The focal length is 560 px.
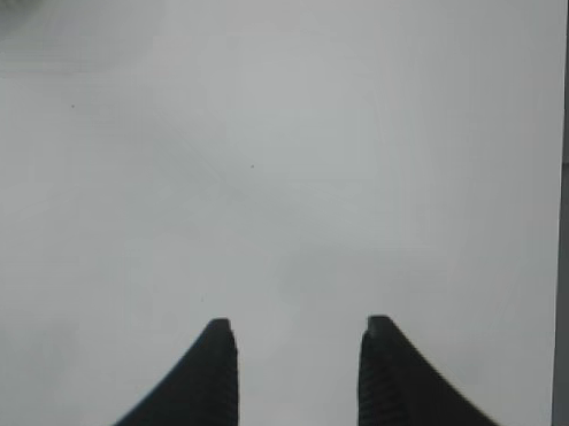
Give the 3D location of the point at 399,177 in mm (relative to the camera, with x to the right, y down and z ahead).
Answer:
(74, -23, 363)

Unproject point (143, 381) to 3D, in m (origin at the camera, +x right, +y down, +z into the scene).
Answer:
(-0.080, 0.096, 0.323)

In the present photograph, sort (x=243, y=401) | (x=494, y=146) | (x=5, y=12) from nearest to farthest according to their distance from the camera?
(x=5, y=12) < (x=243, y=401) < (x=494, y=146)

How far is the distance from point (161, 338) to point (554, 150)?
0.295 meters

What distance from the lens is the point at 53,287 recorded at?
30.5 cm

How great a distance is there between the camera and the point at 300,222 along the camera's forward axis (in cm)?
34.4

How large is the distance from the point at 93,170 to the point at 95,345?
0.096 metres

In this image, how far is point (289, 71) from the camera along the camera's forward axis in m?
0.335

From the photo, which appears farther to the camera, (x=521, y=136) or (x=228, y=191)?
(x=521, y=136)

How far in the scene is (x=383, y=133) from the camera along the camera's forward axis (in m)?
0.357

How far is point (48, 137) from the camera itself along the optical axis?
300 millimetres

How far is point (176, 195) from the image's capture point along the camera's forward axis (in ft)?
1.052

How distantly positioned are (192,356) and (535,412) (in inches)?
15.37

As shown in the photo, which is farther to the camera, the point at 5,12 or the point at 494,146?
the point at 494,146

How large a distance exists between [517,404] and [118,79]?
0.347m

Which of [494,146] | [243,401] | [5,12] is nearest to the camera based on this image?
[5,12]

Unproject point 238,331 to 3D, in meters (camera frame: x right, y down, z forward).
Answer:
(-0.027, 0.071, 0.338)

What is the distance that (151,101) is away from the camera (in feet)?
1.028

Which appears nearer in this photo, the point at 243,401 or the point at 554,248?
the point at 243,401

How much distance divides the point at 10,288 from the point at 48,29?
0.444ft

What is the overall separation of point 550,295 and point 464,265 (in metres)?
0.078

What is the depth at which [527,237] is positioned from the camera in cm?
39.7

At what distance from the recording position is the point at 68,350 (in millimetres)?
310
